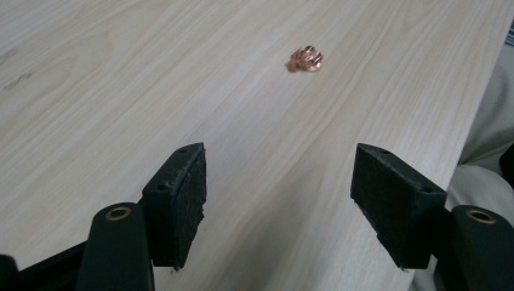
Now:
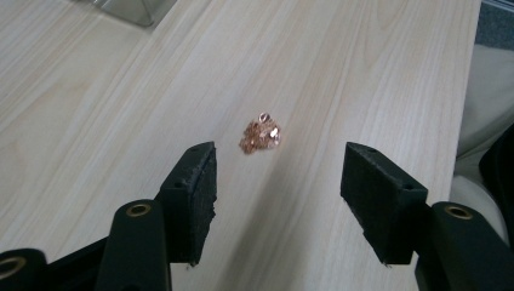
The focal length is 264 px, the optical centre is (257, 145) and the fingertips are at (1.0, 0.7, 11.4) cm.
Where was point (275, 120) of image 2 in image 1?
[319, 52]
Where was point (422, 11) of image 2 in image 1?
out of view
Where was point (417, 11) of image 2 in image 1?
out of view
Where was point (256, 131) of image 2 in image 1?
[301, 56]
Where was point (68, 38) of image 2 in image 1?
out of view
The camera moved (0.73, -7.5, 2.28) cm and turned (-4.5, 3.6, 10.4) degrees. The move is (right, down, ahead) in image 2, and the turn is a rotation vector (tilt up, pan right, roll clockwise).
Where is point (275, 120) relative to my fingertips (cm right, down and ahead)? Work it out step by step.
Match in image 1: (319, 52)
Lens distortion: small
Without the rotation = (319, 52) rotated by (4.5, -3.6, -10.4) degrees = (284, 21)
Shift in y = 21 - 120 = -99 px
Pixels from centre = 21 - 145 = -124 px
Depth = (focal length × move down - pixels from centre × move ahead) / shift = (264 × (-7.5) - (-124) × 2.28) / (-99) = (-1980 - (-282.72)) / (-99) = -1697.28 / (-99) = 17.1 cm
Right of the camera = (x - centre x) × depth / focal length = (275 - 257) × 17.1 / 264 = 1.2 cm
Down from the camera = (y - centre y) × depth / focal length = (120 - 145) × 17.1 / 264 = -1.6 cm
From the fingertips = (right, down, depth) - fingertips = (1.2, -1.6, 17.1) - (1.0, 0.7, 11.4) = (0.2, -2.3, 5.7) cm
Between the fingers? no
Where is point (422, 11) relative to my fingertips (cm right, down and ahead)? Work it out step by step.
Match in image 1: out of view, so can't triangulate
Estimated depth ≈ 20.9 cm
Right of the camera ≈ 13.2 cm
Down from the camera ≈ -10.8 cm
From the fingertips = (right, down, depth) - fingertips = (13.2, -10.8, 20.9) - (1.0, 0.7, 11.4) = (12.2, -11.5, 9.5) cm
Between the fingers? no
